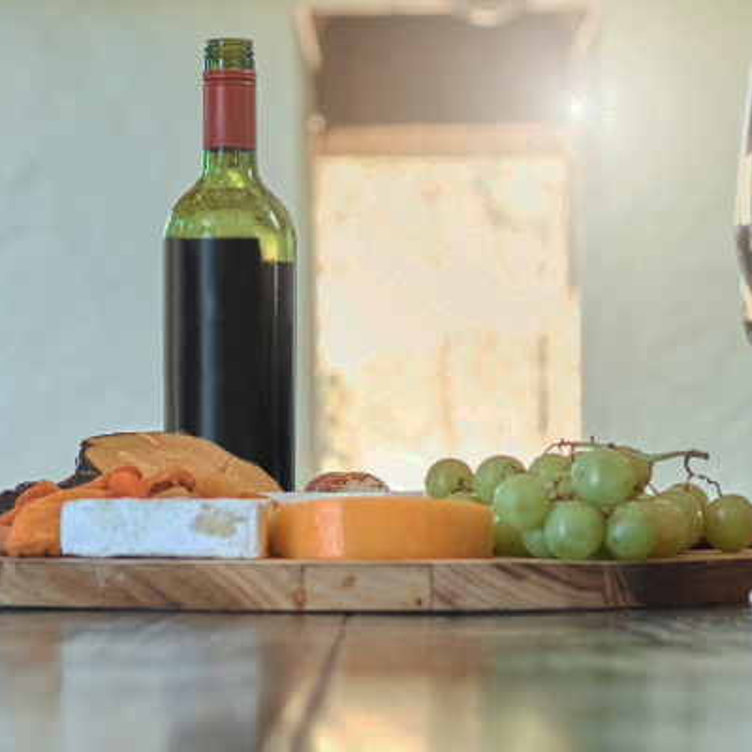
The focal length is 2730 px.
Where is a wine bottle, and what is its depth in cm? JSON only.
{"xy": [230, 282], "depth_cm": 155.1}
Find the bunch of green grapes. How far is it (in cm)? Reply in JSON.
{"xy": [591, 504], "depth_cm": 119.5}
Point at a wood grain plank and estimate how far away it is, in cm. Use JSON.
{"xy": [335, 579], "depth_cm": 113.0}
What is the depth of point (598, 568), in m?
1.13
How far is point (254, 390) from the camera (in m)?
1.56
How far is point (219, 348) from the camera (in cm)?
155.2
